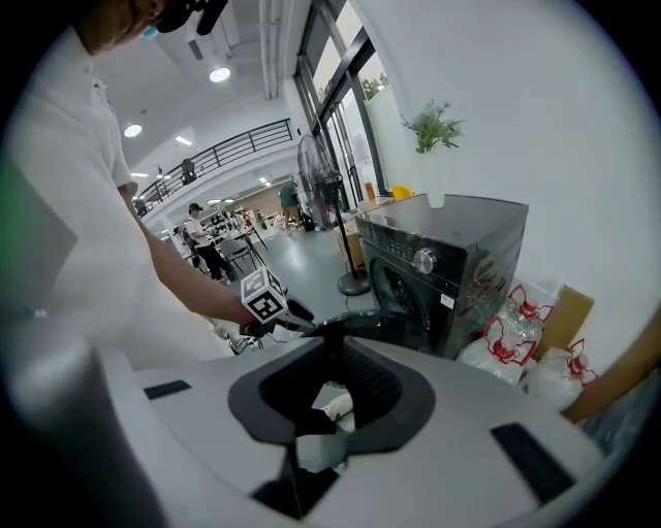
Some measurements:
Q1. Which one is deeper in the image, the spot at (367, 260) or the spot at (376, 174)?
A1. the spot at (376, 174)

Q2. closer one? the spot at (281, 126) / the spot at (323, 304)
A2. the spot at (323, 304)

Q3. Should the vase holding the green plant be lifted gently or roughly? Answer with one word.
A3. Gently

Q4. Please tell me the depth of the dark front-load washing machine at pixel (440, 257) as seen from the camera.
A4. ~0.32 m

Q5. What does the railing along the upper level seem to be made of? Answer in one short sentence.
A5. The railing seems to be made of dark metal.

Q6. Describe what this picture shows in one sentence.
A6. A fisheye view shows a person in a white shirt next to a dark front-load washing machine with a plant on top, in a large bright room with a standing fan and other people in the background.

